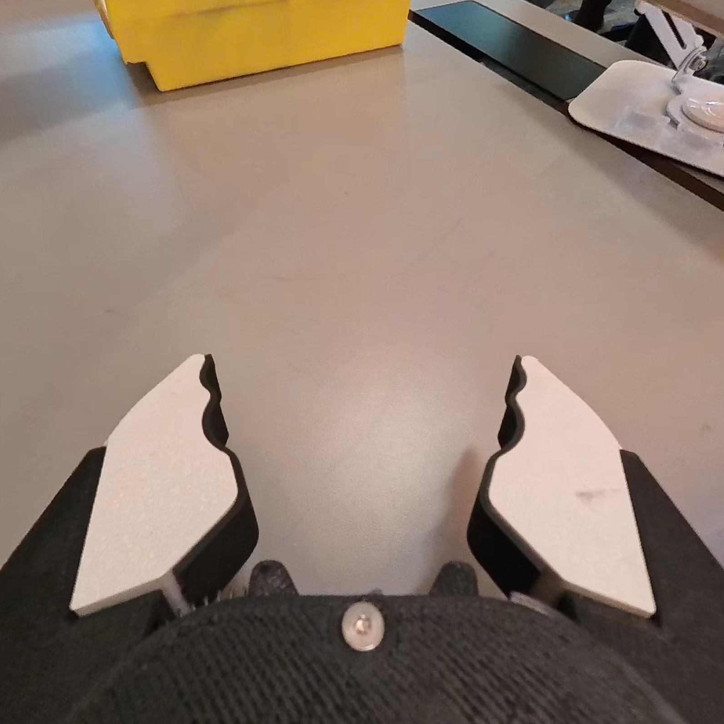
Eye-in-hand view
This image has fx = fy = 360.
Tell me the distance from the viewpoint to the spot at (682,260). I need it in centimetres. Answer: 24.6
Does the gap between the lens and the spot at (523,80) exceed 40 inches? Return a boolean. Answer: False
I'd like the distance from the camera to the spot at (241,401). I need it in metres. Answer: 0.185
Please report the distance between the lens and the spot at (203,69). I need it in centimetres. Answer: 34.5
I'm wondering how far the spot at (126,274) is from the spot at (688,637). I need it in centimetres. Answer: 27.9
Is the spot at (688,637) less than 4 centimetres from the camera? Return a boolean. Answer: False
